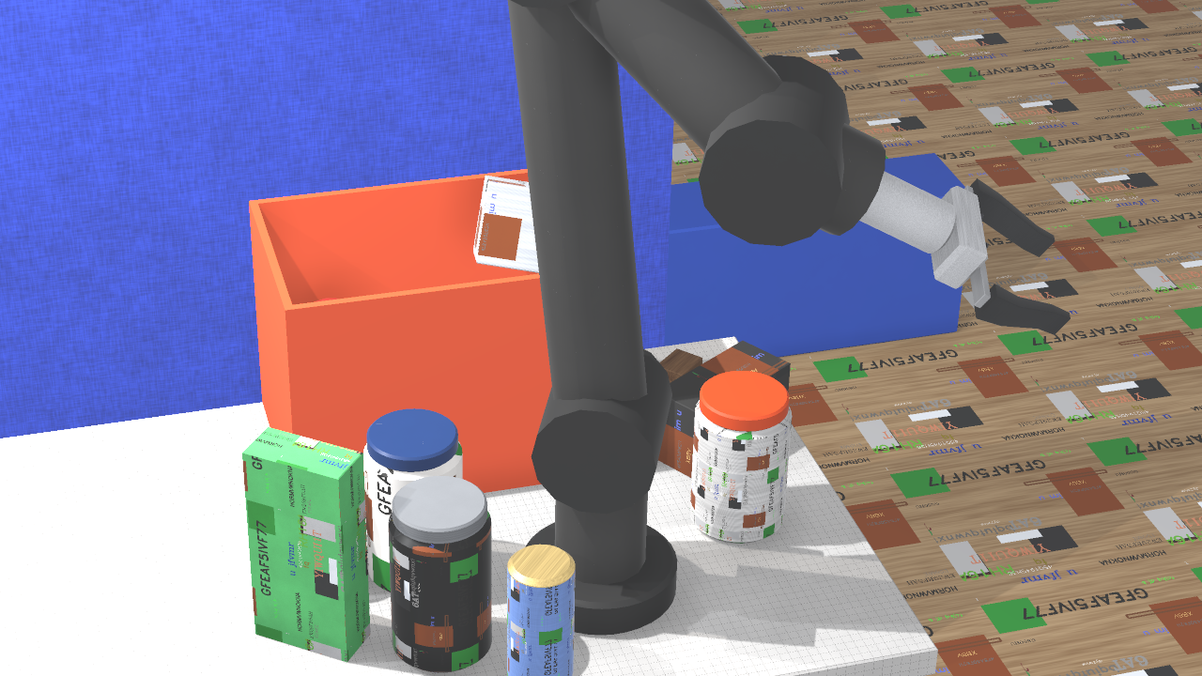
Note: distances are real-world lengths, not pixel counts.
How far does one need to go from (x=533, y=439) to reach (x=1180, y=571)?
1671 mm

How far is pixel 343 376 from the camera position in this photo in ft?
6.509

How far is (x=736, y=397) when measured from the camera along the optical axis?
6.523 feet

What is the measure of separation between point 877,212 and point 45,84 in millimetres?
952

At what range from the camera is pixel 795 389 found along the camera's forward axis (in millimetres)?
3844

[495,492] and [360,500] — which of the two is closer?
[360,500]

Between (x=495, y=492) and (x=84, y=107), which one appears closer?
(x=495, y=492)

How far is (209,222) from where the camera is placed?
237.9 centimetres

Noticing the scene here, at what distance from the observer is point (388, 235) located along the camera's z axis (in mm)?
2147

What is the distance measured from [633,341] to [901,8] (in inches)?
139.01

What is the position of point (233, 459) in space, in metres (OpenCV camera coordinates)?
(-0.342, 0.113, 2.128)

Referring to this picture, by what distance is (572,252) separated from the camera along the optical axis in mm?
1759

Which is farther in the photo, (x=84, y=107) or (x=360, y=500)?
(x=84, y=107)

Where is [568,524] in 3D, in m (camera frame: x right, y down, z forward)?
(-0.027, 0.155, 1.904)

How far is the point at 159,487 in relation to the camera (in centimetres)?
208.7

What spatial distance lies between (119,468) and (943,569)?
164.5 cm

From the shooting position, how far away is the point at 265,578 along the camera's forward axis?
1874 millimetres
